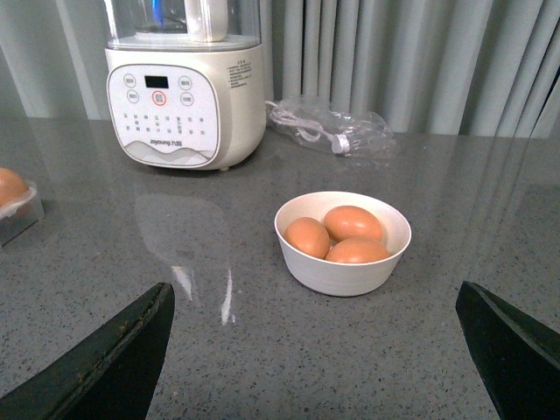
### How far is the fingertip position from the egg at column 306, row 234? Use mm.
203 mm

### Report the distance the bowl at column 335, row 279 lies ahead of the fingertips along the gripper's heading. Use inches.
5.4 in

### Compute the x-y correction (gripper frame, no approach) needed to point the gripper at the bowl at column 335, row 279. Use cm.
3.5 cm right and 11.2 cm down

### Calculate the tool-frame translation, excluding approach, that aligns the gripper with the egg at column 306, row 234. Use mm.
14 mm right and 97 mm down

